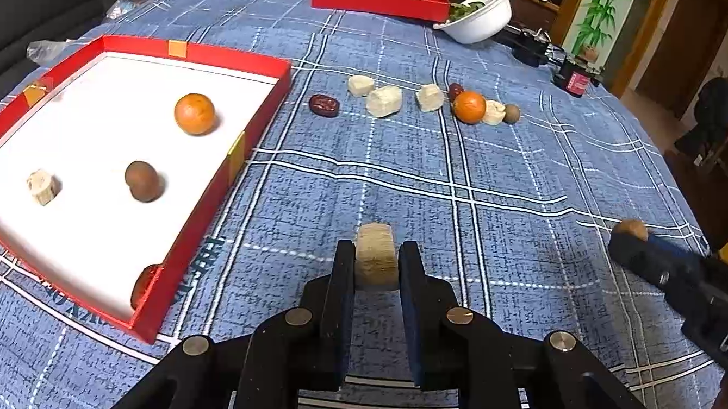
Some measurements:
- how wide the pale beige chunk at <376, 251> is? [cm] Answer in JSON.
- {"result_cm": 1.4}
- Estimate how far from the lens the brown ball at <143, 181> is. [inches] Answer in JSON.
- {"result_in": 6.8}
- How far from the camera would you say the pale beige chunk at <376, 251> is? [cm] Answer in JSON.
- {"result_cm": 11.4}
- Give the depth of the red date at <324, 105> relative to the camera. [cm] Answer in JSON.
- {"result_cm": 28.6}
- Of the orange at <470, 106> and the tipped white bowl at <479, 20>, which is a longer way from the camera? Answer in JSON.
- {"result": "tipped white bowl"}
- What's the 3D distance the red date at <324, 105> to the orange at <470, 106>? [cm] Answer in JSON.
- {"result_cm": 14.3}
